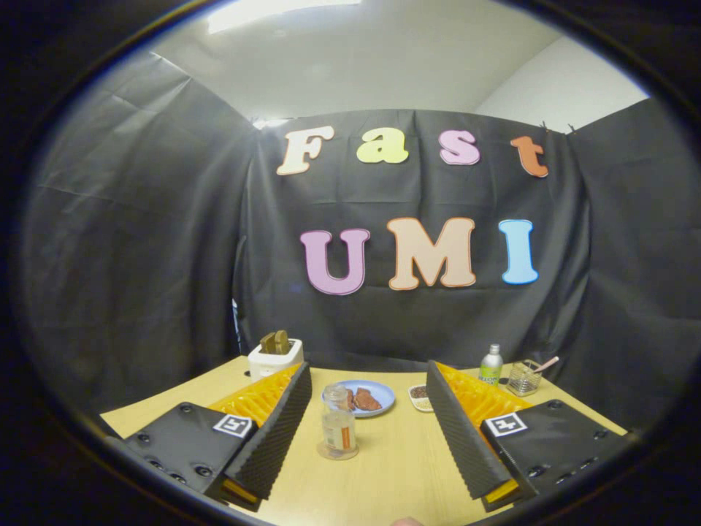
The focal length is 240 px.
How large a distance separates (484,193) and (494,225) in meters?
0.159

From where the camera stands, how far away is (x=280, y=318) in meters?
1.069

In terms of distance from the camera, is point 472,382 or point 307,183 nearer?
point 472,382

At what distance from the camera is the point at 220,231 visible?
985 mm

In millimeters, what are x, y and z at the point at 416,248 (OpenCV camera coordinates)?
(259, -66, 915)

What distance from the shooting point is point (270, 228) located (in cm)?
107.7

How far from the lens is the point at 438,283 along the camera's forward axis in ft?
2.916

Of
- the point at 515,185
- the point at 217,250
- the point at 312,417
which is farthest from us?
the point at 217,250

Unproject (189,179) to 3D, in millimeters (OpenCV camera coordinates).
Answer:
(-679, -400, 765)

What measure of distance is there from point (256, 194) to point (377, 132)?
2.224 feet

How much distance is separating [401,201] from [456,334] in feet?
2.177

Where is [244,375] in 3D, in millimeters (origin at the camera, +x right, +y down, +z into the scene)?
(-402, 458, 721)

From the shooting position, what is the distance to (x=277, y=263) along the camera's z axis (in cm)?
106.9

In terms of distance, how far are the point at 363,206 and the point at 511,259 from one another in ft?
2.177

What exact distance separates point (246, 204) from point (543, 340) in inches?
61.33

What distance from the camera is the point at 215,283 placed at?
948mm

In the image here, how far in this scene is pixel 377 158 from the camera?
38.15 inches

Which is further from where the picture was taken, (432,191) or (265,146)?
(265,146)

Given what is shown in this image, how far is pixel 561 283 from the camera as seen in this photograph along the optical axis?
27.53 inches

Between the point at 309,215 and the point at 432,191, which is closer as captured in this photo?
the point at 432,191

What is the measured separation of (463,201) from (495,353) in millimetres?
684

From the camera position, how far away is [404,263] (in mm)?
928

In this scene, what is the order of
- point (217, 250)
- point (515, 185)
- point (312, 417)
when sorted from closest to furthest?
point (312, 417)
point (515, 185)
point (217, 250)
